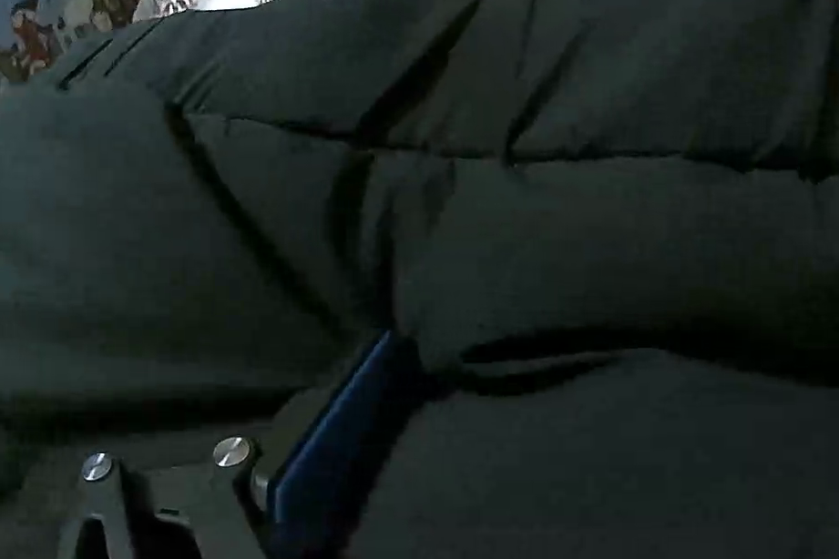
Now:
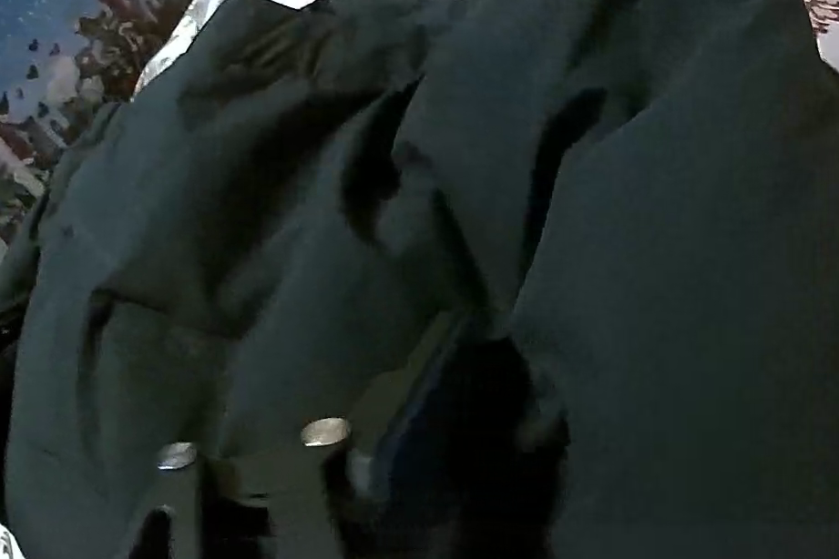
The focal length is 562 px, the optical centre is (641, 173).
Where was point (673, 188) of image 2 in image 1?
out of view
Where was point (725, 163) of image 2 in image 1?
out of view
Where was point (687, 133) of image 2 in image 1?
out of view
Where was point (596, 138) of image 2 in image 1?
out of view
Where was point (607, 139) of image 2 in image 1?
out of view
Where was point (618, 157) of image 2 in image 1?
out of view
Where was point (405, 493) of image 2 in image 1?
on the gripper
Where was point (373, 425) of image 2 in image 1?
on the gripper
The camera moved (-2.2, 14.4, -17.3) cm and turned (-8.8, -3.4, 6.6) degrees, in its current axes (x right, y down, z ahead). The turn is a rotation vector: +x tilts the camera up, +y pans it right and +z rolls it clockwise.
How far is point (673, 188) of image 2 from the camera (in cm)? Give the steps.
Match in image 1: out of view, so can't triangulate
Depth by eye ≈ 11.9 cm
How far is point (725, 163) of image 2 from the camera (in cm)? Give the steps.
Match in image 1: out of view, so can't triangulate
Depth by eye ≈ 12.0 cm
